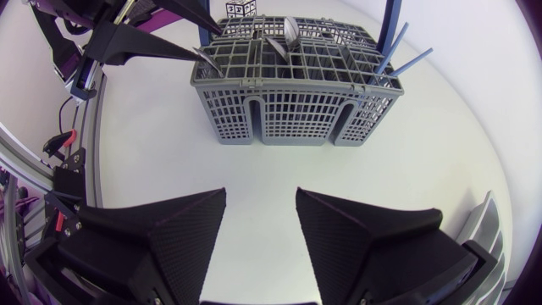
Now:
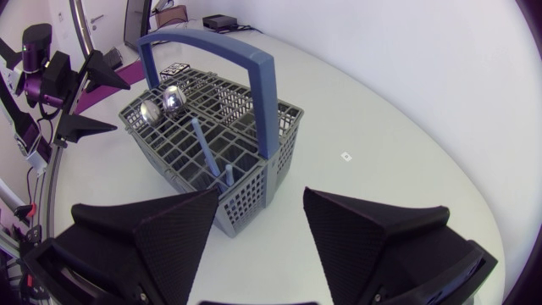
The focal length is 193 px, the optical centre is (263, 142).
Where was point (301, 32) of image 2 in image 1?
out of view
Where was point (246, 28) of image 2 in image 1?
out of view
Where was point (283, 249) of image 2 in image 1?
[370, 140]
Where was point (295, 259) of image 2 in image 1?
[380, 149]
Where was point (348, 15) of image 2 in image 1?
out of view
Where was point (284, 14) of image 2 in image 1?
out of view
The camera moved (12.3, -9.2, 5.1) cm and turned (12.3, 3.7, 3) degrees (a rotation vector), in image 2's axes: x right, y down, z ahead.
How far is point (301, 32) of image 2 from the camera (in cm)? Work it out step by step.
Match in image 1: out of view, so can't triangulate
Estimated depth ≈ 62.2 cm
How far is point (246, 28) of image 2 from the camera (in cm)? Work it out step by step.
Match in image 1: out of view, so can't triangulate
Estimated depth ≈ 83.3 cm
